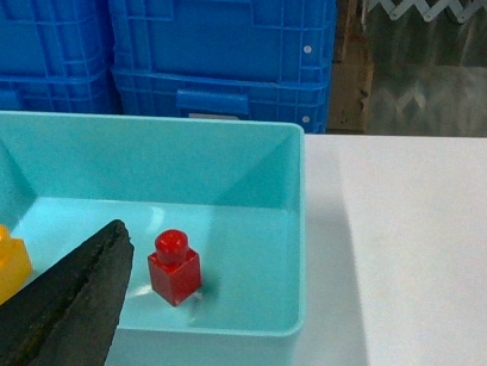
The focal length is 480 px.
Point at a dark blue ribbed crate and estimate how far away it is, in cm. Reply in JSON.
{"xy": [148, 93], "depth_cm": 69.8}
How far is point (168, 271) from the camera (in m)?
0.373
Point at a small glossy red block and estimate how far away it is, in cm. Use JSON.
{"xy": [174, 262], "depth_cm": 37.5}
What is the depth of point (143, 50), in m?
0.670
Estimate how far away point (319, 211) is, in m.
0.508
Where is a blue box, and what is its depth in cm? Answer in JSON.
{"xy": [241, 22], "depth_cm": 63.0}
